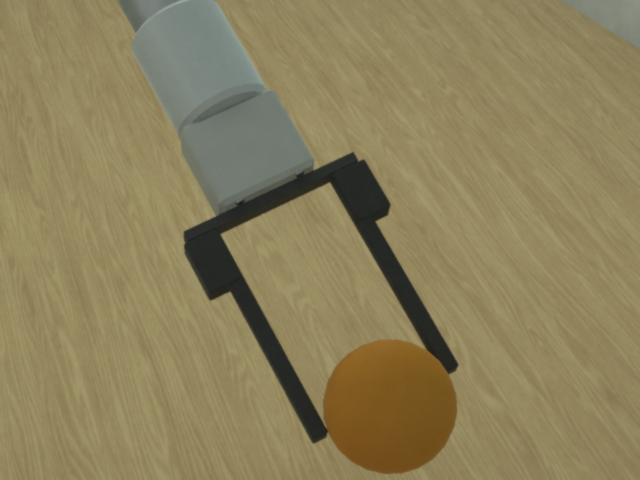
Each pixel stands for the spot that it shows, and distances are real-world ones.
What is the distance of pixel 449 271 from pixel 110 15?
137.8 cm

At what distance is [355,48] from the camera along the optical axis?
3.740m

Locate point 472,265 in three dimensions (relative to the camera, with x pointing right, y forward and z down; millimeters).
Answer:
(285, 2899, 48)

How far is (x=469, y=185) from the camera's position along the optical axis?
10.396ft

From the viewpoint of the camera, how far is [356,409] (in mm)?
729

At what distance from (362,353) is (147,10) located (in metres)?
0.219

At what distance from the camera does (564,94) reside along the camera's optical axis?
11.699ft

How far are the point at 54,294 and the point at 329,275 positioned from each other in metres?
0.498

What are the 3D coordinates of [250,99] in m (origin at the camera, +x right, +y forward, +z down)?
(-0.036, 0.800, -0.072)

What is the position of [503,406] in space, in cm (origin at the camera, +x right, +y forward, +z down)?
(29.8, 252.5, 27.1)

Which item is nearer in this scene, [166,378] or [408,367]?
[408,367]

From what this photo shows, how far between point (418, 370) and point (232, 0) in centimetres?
331.4

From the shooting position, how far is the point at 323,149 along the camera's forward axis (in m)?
3.278

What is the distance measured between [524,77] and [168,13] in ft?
9.514

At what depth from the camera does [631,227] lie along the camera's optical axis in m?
3.048

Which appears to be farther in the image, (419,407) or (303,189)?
(303,189)

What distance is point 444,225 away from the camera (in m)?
3.023

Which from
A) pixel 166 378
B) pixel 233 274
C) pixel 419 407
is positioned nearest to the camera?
pixel 419 407

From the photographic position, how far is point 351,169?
2.619 ft

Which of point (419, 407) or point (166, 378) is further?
point (166, 378)

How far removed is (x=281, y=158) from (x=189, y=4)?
0.096 meters

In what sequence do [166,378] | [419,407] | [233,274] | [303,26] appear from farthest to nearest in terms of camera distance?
[303,26] → [166,378] → [233,274] → [419,407]

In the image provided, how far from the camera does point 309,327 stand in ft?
8.851
